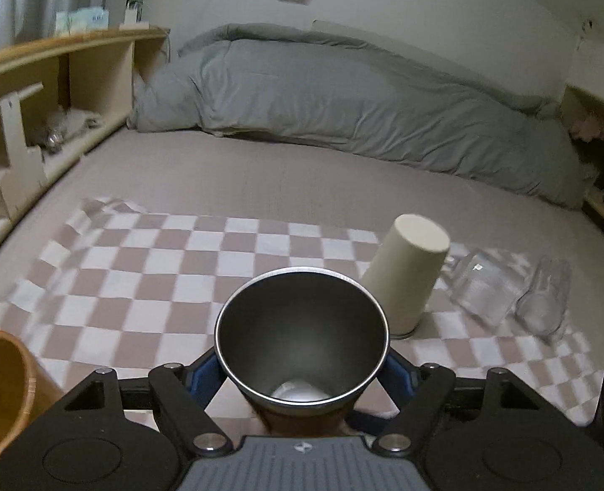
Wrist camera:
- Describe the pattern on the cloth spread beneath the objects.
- The cloth has a checkered pattern of brownish and whitish squares.
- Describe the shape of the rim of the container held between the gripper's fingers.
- The rim is round.
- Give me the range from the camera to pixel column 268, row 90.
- Pixel column 268, row 90 is at a depth of 32.5 inches.
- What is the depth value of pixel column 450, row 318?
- Seen from the camera, pixel column 450, row 318 lies at a depth of 13.0 inches.
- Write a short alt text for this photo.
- Gripper holding a metal cup above a cloth
